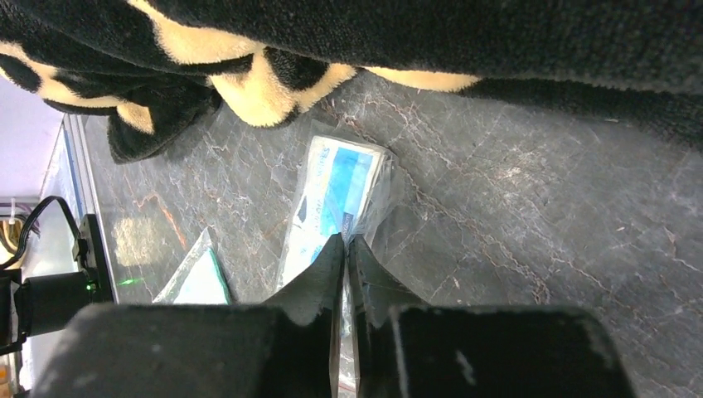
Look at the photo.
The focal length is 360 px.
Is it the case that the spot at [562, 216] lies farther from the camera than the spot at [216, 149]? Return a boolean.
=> false
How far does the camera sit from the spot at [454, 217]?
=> Roughly 14.5 cm.
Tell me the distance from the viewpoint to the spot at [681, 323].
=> It's 10.1 cm away.
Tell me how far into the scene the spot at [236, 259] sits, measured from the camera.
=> Depth: 24.6 cm.
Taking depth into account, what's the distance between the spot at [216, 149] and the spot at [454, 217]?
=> ~18.9 cm
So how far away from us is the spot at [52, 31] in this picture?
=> It's about 15.8 cm away.
